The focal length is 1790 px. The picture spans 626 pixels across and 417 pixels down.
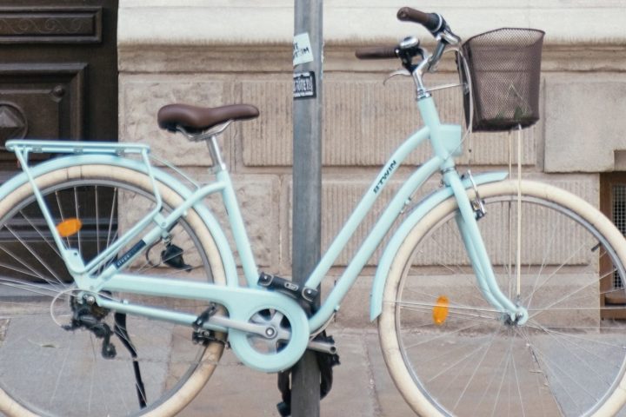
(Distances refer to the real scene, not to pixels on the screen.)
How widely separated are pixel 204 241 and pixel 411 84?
122 inches

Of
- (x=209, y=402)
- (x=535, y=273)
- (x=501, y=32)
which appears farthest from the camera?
(x=535, y=273)

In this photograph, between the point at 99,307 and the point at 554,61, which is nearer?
the point at 99,307

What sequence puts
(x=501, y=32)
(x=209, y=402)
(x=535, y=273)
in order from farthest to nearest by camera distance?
(x=535, y=273), (x=209, y=402), (x=501, y=32)

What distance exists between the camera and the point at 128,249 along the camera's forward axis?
587 cm

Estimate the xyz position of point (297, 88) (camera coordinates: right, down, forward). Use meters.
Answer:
(-0.05, -0.39, 5.76)

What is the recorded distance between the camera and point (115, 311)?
5.86 meters

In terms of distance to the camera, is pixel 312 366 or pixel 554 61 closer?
pixel 312 366

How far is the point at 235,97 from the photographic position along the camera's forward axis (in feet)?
28.5

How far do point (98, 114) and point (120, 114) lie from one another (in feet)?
2.47

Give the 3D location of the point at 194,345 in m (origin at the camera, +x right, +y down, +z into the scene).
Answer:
(-0.40, 0.46, 6.04)

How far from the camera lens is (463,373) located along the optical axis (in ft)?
25.0

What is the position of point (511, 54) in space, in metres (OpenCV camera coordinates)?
(0.62, -0.48, 5.60)

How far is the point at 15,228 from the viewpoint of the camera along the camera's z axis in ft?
23.5

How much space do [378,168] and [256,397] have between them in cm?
198

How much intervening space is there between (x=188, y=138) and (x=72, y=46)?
373cm

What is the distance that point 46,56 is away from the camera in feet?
30.7

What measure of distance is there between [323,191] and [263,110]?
0.49 meters

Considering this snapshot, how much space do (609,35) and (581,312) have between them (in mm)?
1358

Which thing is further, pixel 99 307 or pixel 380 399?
pixel 380 399

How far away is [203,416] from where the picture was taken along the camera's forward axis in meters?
6.80

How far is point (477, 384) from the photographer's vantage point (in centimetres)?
744

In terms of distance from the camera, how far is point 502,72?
5601 mm
